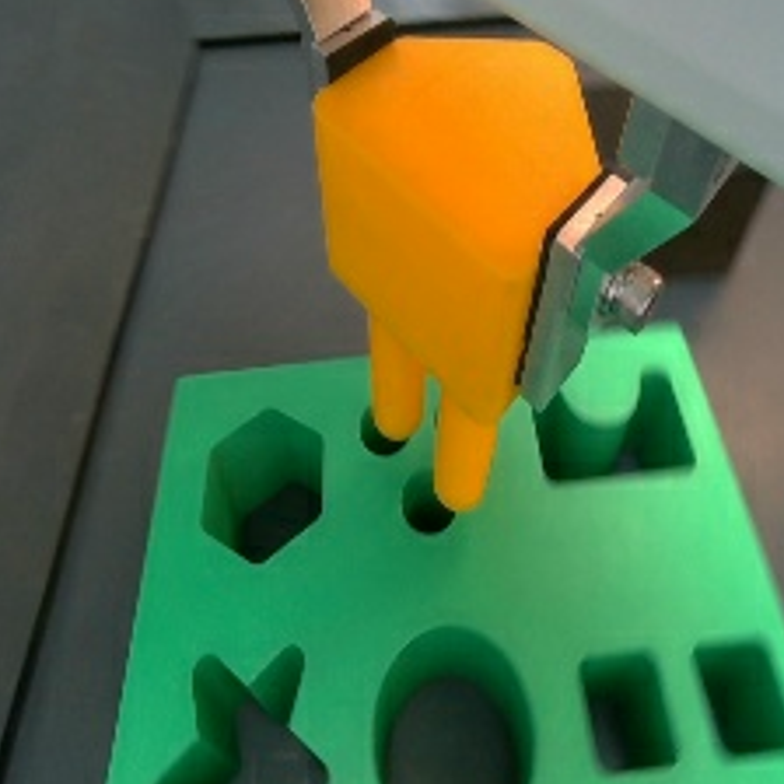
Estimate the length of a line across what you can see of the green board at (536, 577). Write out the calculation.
Real size ≈ 22.8 cm
Edge pixels: (145, 577), (768, 577)
Size in pixels = 768 - 145 = 623 px
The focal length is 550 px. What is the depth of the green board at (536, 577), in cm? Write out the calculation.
Depth = focal length × real size / size in pixels = 550 × 22.8 / 623 = 20.1 cm
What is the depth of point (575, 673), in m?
0.183
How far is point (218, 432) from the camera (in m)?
0.232
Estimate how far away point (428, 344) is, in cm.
14.2
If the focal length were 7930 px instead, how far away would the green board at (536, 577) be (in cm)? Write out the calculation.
Depth = focal length × real size / size in pixels = 7930 × 22.8 / 623 = 290.2 cm
